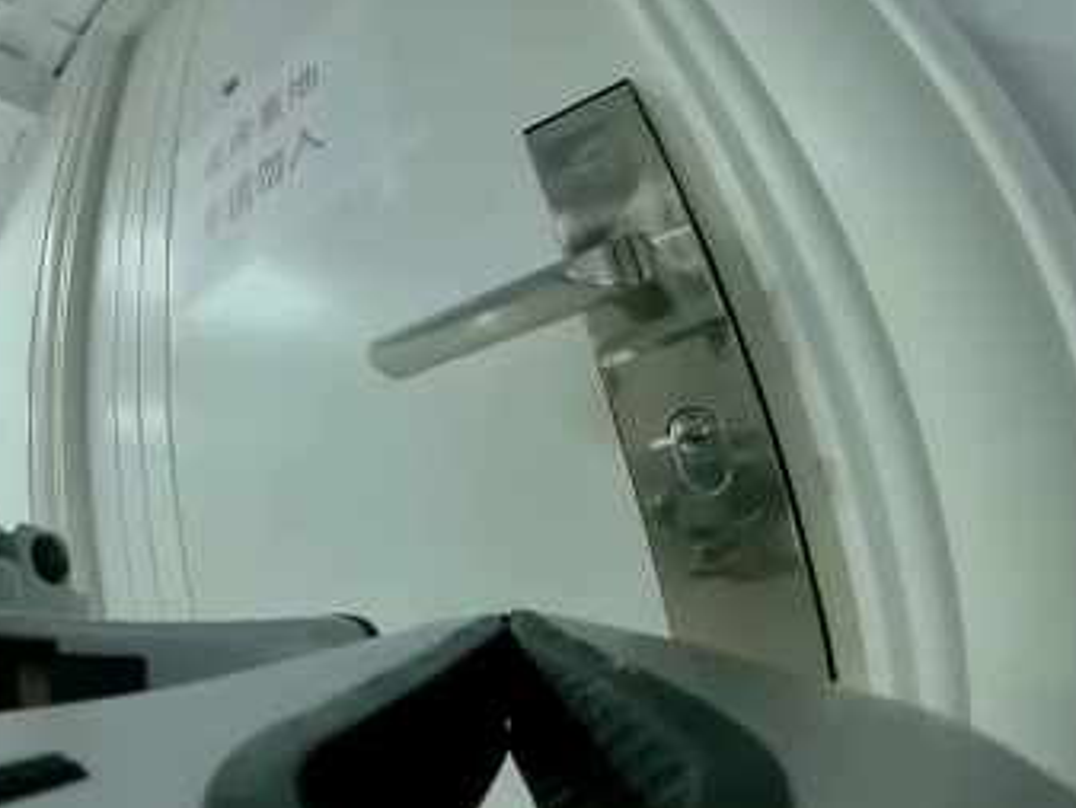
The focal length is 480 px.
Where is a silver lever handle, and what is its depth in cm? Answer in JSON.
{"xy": [608, 269], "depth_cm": 17.8}
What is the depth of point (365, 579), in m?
0.297
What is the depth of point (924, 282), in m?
0.140
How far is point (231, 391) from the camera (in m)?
0.386
